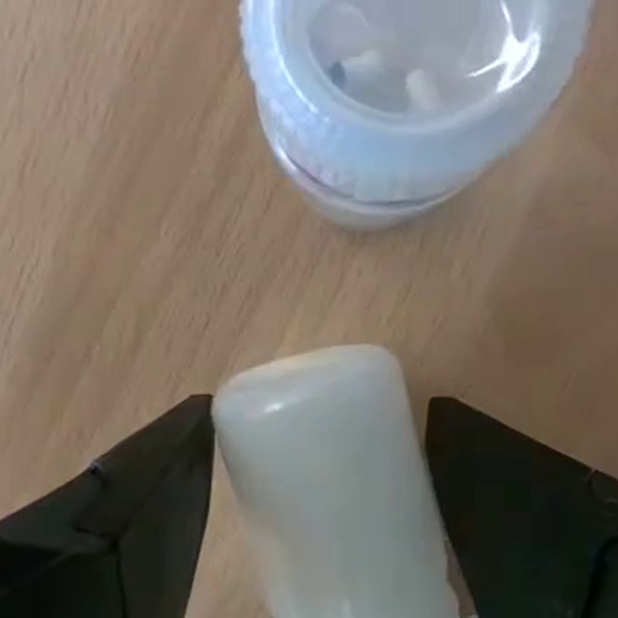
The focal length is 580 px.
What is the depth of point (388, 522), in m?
0.099
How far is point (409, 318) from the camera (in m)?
0.111
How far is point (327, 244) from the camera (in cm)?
11.0
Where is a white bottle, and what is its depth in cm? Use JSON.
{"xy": [313, 418], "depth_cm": 9.7}
